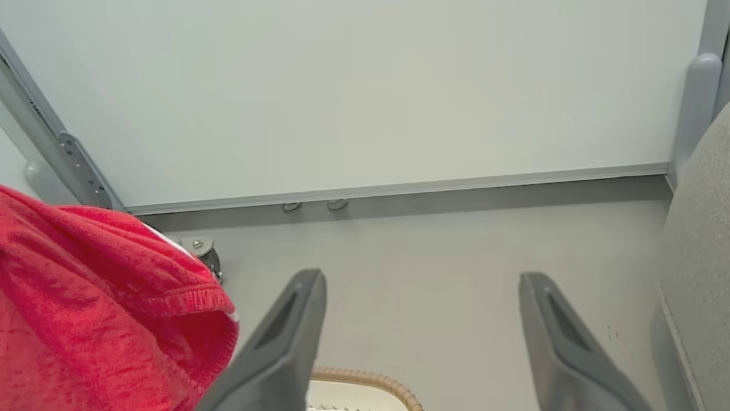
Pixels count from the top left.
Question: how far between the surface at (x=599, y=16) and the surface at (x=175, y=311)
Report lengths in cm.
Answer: roughly 58.2 cm

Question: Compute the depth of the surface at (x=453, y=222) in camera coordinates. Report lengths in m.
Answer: Maybe 0.803 m.

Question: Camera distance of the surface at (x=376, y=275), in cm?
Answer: I'd say 74.5 cm.

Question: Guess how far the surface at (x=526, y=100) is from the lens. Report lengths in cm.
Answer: It's about 66.7 cm away.

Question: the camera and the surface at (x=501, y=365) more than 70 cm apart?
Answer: no

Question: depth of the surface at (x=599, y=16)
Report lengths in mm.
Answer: Looks like 586 mm.

